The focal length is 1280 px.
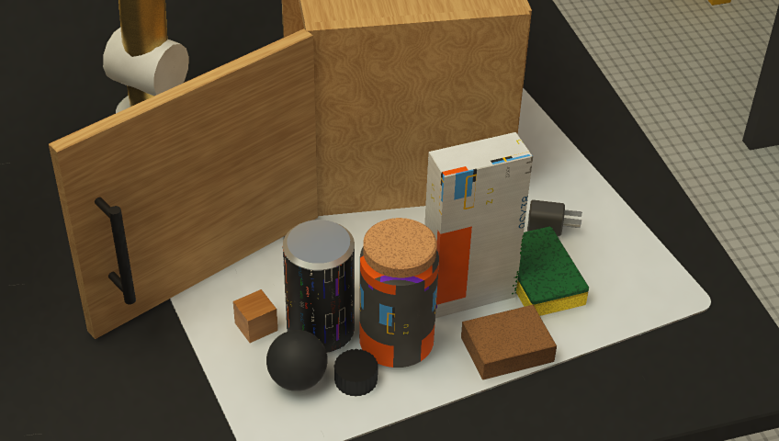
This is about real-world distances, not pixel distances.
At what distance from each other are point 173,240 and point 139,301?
0.072 m

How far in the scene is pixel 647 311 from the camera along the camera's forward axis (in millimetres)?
1279

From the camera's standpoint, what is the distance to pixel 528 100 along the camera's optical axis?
5.021 feet

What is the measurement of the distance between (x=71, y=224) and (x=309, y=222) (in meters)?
0.215

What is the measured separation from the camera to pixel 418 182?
53.67 inches

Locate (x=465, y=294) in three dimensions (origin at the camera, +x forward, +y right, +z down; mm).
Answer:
(1258, 75, 73)

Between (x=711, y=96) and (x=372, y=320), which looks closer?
(x=372, y=320)

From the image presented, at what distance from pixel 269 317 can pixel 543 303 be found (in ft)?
0.883

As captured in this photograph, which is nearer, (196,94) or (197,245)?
(196,94)

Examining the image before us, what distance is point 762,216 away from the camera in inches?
106.67

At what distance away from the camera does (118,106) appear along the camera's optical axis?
57.31 inches

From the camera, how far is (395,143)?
4.336 ft

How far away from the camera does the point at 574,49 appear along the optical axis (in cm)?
161.5

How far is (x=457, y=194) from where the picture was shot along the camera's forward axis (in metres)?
1.160

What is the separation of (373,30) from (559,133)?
1.144 ft

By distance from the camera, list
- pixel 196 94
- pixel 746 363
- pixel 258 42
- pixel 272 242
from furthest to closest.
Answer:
pixel 258 42 > pixel 272 242 > pixel 746 363 > pixel 196 94

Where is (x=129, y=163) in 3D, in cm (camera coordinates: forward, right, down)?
(113.8, -23.2, -5.0)
